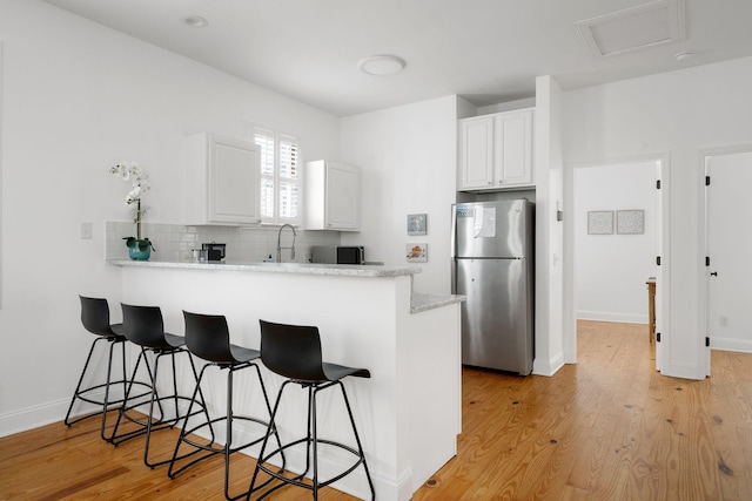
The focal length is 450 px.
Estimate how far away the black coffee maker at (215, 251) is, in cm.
373.3
